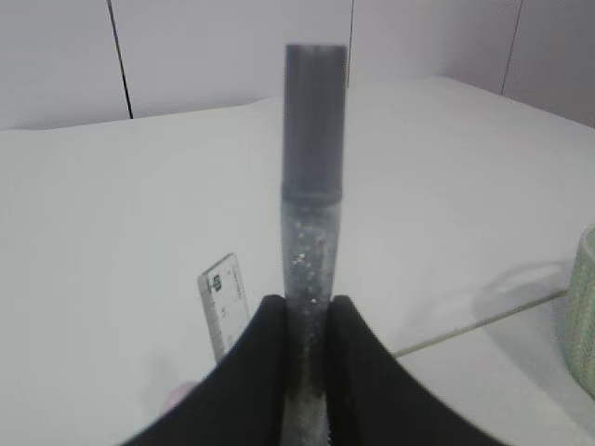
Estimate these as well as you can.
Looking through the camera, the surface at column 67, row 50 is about 26.1 in away.
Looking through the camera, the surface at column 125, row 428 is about 10.3 in away.
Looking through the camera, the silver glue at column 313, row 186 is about 3.9 in away.
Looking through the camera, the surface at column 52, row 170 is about 21.9 in away.
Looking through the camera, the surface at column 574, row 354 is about 11.2 in away.
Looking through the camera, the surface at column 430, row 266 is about 15.6 in away.
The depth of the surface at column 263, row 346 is 3.6 in.
